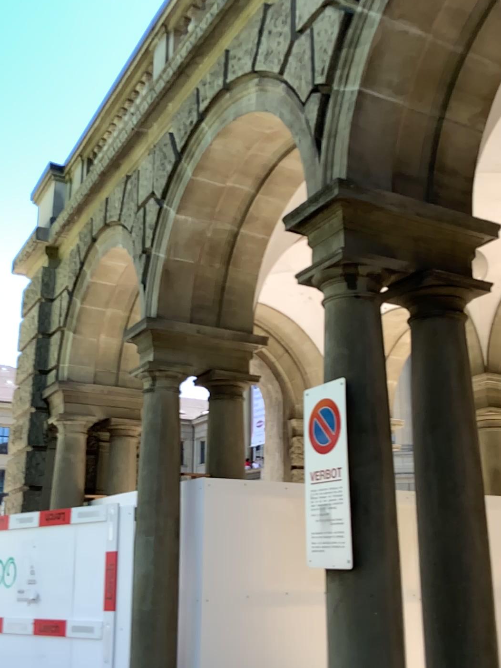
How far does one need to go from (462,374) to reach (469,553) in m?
1.06

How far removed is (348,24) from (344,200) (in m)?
1.10

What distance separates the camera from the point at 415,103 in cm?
476

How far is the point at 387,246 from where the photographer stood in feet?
15.2

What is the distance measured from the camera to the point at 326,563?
13.0 feet

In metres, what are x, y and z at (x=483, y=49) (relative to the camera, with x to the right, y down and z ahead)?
(1.48, -1.80, 4.84)

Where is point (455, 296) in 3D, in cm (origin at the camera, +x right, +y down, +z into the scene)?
(126, -23, 468)

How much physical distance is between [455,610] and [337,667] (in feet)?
2.57

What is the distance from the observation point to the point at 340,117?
15.1 feet

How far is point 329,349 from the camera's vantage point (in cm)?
438

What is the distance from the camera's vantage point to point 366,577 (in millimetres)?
3904

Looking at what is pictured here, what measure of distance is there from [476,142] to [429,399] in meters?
1.74

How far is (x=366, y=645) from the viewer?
3831mm

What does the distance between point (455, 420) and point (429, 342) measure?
1.68 feet

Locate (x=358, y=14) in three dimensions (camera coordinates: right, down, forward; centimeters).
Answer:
(65, -191, 458)

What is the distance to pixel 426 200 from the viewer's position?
15.9 ft

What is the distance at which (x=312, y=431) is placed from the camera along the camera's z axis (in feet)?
13.8
